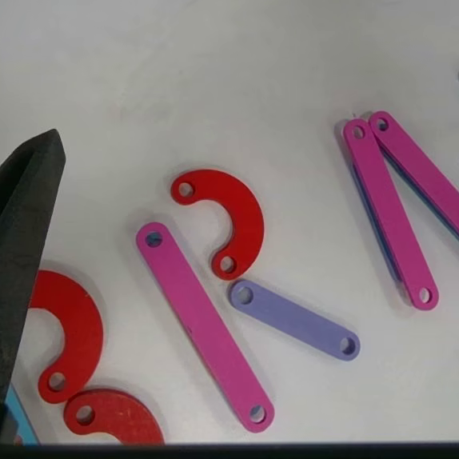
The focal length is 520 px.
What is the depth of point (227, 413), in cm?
28.8
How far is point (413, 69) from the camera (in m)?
0.38
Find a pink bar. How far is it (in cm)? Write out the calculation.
Position in the image: (217, 349)
Endpoints: (144, 225), (265, 429)
Apparent size = sqrt((265 - 144)^2 + (429 - 225)^2) = 237 px
True size ≈ 13.0 cm
Distance = focal length * true size / apparent size = 520 * 13.0 / 237 = 28.5 cm
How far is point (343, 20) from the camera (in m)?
0.37
